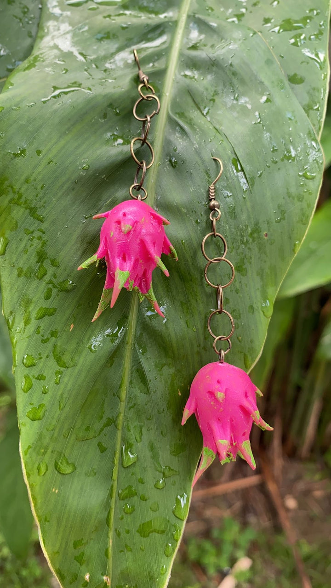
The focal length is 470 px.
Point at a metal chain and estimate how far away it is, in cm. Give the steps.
Position in the image: (217, 259)
Edge pixels: (214, 157), (222, 361)
Size in the image = sqrt((222 - 214)^2 + (361 - 157)^2) = 204 px
Real size: about 7.8 cm
Distance from the camera = focal length * real size / size in the image = 470 * 7.8 / 204 = 18.0 cm
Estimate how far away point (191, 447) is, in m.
0.176
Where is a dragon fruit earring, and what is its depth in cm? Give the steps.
Position in the image: (221, 380)
Edge pixels: (214, 157), (224, 463)
Size in the image = sqrt((224 - 214)^2 + (463 - 157)^2) = 306 px
Real size: about 10.5 cm
Distance from the camera = focal length * real size / size in the image = 470 * 10.5 / 306 = 16.1 cm
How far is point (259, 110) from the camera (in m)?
0.191
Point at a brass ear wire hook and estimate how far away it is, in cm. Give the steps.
Position in the image: (217, 179)
Edge pixels: (213, 209), (219, 159)
Size in the image = sqrt((219 - 213)^2 + (209 - 159)^2) = 50 px
Real size: about 1.9 cm
Distance from the camera = focal length * real size / size in the image = 470 * 1.9 / 50 = 17.9 cm
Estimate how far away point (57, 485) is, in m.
0.164
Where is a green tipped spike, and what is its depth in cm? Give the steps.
Position in the image: (118, 285)
Edge pixels: (111, 308), (122, 271)
Size in the image = sqrt((122 - 111)^2 + (308 - 271)^2) = 39 px
Real size: about 1.2 cm
Distance from the camera = focal length * real size / size in the image = 470 * 1.2 / 39 = 14.5 cm
